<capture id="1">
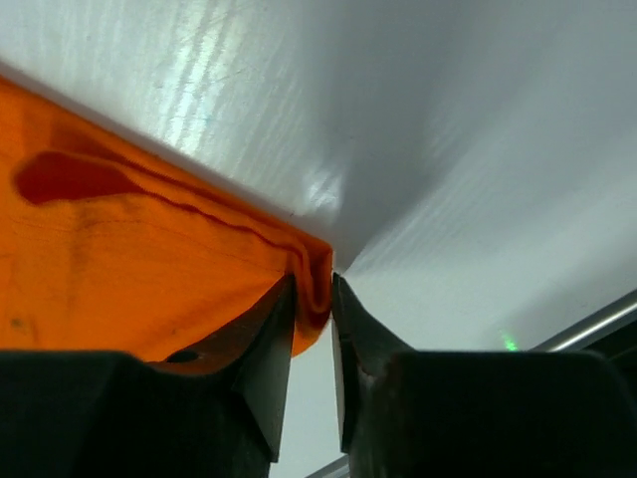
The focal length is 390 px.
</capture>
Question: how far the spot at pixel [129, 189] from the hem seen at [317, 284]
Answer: 7.2 centimetres.

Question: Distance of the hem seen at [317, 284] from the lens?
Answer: 15.0 centimetres.

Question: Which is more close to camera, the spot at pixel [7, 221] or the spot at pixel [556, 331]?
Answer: The spot at pixel [7, 221].

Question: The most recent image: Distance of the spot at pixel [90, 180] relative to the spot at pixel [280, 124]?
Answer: 6.3 centimetres.

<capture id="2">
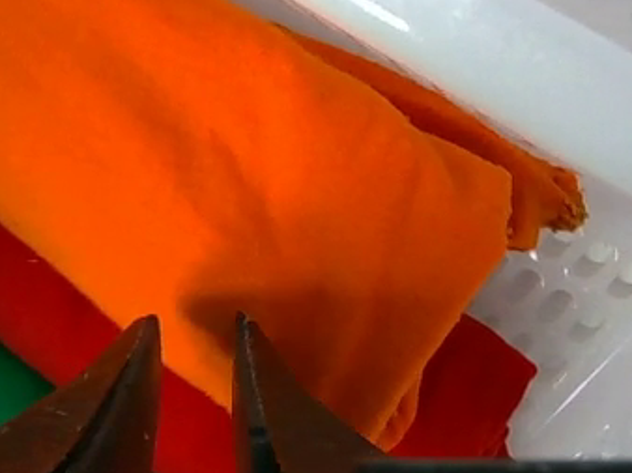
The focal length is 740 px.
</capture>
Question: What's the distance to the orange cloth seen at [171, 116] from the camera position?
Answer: 15.4 centimetres.

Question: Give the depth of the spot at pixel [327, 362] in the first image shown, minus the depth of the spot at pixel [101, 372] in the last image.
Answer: 9.7 centimetres.

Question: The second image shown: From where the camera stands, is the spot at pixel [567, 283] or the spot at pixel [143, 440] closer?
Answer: The spot at pixel [143, 440].

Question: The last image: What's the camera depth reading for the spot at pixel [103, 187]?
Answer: 15.7 centimetres.

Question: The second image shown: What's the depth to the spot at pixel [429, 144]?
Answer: 14.9 centimetres.

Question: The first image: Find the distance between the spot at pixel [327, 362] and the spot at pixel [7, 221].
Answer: 14.9 centimetres.

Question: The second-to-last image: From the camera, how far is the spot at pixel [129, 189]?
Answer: 12.4 centimetres.

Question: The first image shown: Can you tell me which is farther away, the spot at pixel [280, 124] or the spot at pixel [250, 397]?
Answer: The spot at pixel [280, 124].

